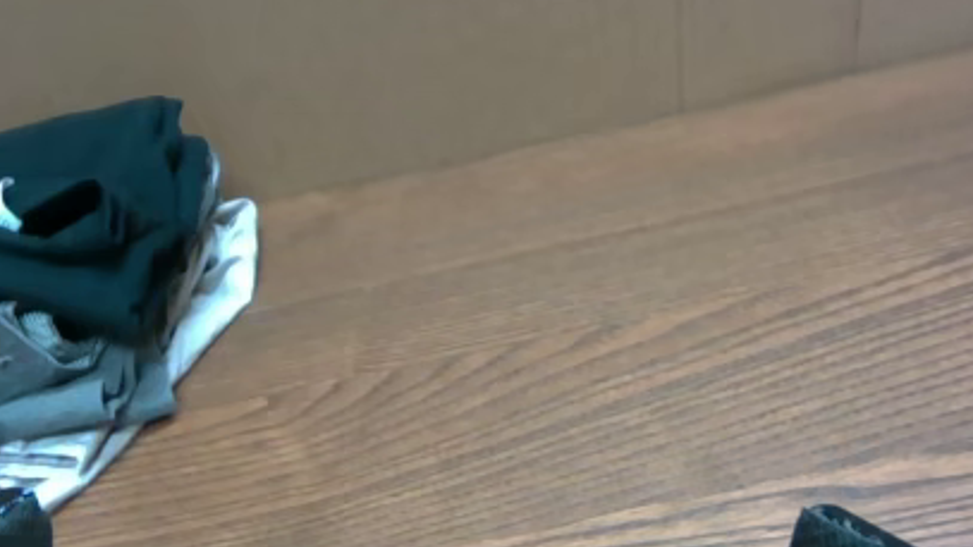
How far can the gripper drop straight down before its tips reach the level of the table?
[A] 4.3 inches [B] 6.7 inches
[B] 6.7 inches
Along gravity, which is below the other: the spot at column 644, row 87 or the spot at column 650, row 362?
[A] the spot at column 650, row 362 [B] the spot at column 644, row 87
[A] the spot at column 650, row 362
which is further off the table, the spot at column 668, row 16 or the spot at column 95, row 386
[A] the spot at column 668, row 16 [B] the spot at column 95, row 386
[A] the spot at column 668, row 16
